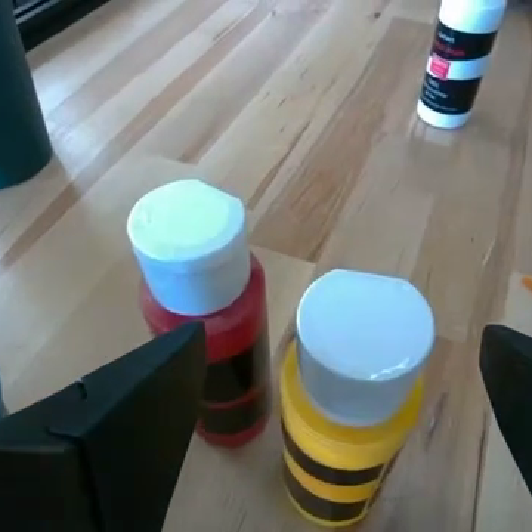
The arm brings its fingertips to the small red bottle at x=186, y=226 by translating the gripper 0.04 m to the left, 0.03 m up and 0.01 m forward.
Measured from the camera, the small yellow white-capped paint bottle at x=356, y=353 is 0.09 m away.
